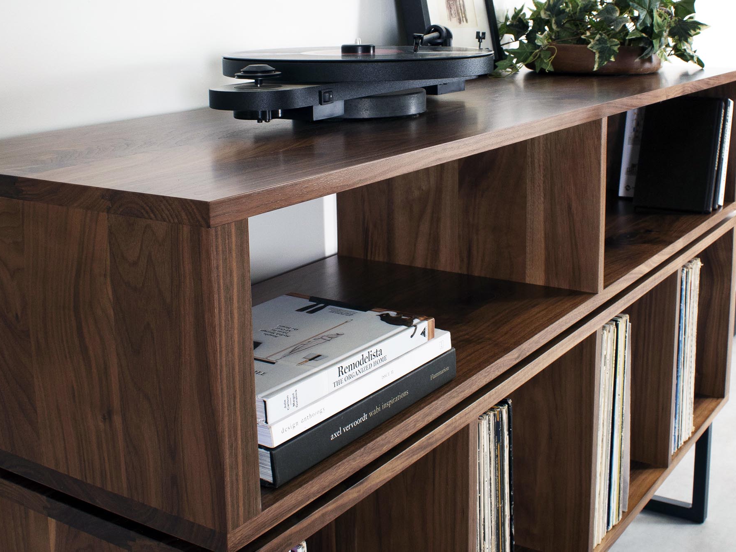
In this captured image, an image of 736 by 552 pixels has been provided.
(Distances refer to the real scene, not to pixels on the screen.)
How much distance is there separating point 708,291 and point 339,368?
1.37 meters

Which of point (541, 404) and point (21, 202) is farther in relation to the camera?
point (541, 404)

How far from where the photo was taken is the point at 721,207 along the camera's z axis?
1766 mm

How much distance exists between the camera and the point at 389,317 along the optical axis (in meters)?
0.94

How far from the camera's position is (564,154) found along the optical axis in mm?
1200

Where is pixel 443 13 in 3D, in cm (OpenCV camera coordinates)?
(15, -52, 166)

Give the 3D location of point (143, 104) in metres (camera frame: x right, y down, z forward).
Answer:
(-0.32, -0.24, 1.18)

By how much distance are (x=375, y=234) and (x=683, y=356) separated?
0.78 meters

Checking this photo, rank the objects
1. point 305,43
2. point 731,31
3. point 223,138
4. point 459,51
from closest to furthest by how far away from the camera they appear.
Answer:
1. point 223,138
2. point 459,51
3. point 305,43
4. point 731,31

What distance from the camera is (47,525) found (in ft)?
2.63

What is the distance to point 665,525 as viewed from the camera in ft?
7.07

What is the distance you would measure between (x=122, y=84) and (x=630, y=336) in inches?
43.4

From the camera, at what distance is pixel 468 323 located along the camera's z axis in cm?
114

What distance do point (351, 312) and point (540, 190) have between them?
16.2 inches

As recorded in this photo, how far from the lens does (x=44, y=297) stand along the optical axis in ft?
2.37

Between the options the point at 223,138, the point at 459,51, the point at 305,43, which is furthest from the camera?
the point at 305,43

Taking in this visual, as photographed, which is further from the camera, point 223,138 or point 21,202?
point 223,138

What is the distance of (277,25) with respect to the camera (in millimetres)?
1373

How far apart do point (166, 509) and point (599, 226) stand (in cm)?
76

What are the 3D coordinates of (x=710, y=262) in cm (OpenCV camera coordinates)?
(78, -3, 188)

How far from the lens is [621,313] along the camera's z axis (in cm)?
165

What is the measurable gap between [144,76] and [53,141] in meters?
0.28

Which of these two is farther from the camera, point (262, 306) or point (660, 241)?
point (660, 241)
